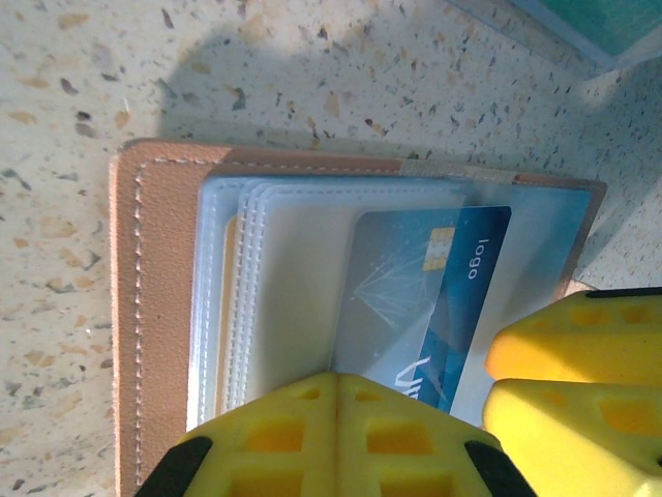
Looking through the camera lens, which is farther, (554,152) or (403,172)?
(554,152)

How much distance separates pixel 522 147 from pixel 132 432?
0.413 feet

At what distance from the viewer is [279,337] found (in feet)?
0.272

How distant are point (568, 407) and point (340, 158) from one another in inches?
2.90

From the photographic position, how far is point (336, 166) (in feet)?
0.268

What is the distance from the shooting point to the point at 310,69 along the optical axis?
7.5 cm

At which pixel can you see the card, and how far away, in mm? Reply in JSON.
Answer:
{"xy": [424, 300], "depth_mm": 107}

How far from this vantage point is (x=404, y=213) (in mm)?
92

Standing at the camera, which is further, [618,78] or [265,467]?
[618,78]

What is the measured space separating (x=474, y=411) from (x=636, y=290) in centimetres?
6.7

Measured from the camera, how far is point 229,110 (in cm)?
6.9

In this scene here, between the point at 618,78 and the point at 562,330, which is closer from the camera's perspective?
the point at 562,330

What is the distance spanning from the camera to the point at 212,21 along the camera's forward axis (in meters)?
0.063

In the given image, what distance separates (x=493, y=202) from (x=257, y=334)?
76 mm

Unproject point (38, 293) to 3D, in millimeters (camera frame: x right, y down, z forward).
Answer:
(-46, 7, 63)

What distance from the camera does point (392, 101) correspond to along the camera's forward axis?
3.48 inches

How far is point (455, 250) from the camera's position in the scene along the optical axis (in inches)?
4.27

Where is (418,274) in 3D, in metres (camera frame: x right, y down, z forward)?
(0.022, 0.007, 0.102)
